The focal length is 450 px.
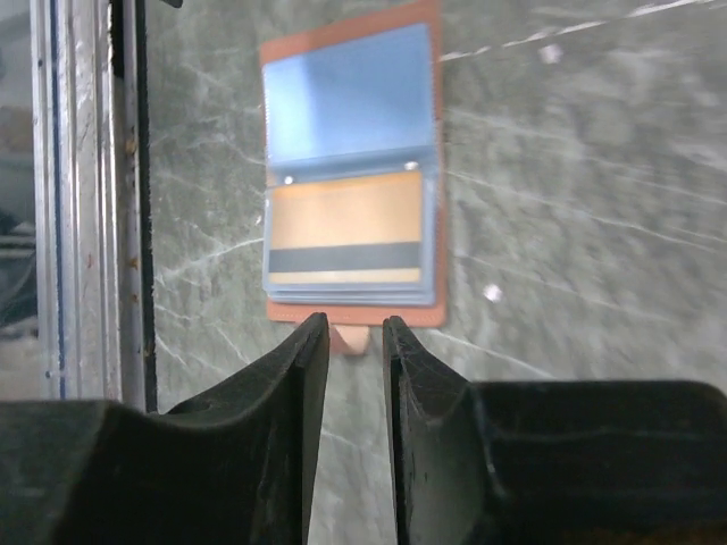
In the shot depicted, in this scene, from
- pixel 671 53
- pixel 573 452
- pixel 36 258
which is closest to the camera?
pixel 573 452

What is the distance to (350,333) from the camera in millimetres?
238

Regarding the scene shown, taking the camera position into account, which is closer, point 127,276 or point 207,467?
point 207,467

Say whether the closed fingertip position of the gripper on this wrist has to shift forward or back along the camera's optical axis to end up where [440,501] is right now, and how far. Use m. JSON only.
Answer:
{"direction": "back", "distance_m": 0.098}

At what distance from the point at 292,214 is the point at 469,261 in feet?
0.318

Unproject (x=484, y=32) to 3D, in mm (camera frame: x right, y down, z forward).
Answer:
(54, -114, 213)

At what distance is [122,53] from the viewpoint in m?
0.318

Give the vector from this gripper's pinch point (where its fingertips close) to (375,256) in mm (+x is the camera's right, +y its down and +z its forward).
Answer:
(5, -23, 70)

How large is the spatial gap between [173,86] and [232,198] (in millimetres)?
93

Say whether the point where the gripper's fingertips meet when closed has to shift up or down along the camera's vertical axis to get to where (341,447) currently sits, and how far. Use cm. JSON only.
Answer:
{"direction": "down", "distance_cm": 8.1}

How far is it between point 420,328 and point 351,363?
0.044 metres

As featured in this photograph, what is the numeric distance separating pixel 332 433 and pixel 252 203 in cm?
14.0

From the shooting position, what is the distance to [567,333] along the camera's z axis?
199mm

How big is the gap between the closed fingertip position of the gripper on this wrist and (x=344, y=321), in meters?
0.089

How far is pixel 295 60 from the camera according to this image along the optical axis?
0.810 ft

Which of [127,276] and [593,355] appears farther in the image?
[127,276]

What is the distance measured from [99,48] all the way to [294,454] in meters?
0.359

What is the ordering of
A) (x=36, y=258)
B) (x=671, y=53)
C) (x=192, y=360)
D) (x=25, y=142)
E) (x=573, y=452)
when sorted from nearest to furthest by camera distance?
(x=573, y=452) → (x=671, y=53) → (x=192, y=360) → (x=36, y=258) → (x=25, y=142)

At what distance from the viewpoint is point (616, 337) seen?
0.627 ft

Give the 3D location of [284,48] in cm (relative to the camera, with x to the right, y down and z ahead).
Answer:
(-5.0, -12.7, 25.4)

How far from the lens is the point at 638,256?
0.188 m

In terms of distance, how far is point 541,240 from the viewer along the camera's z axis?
0.667 feet

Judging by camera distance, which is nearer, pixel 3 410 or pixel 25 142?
pixel 3 410

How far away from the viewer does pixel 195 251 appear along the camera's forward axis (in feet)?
0.936

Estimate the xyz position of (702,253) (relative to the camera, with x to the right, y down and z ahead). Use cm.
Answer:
(13.4, -0.6, 17.9)

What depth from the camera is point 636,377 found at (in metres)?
0.188

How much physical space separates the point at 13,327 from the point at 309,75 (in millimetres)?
317
